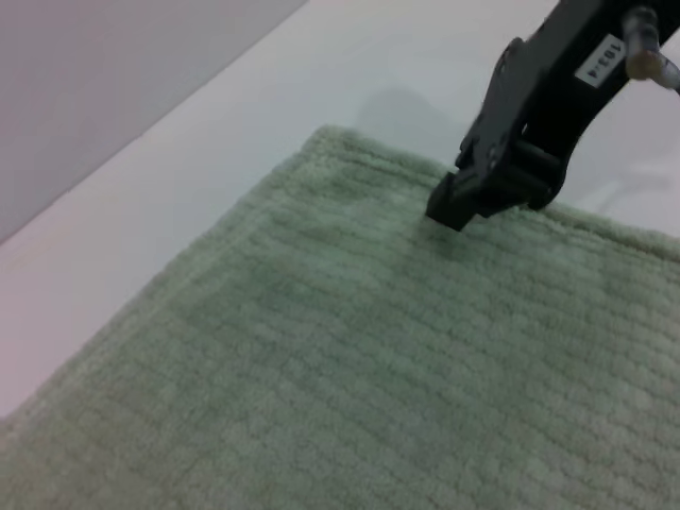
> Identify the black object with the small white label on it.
It is part of the robot's or hand-held device's gripper.
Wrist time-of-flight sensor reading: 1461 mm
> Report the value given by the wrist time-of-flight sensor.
1461 mm
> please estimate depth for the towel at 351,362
Approximately 10.8 inches
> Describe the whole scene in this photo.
A pale green, ribbed piece of fabric that looks like a towel lies on a plain white surface. A black gripper with a small white label reaches in from the upper right, with its tip at the fabric's edge.
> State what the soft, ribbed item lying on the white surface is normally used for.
It looks like a towel, which is normally used for drying or wiping things.
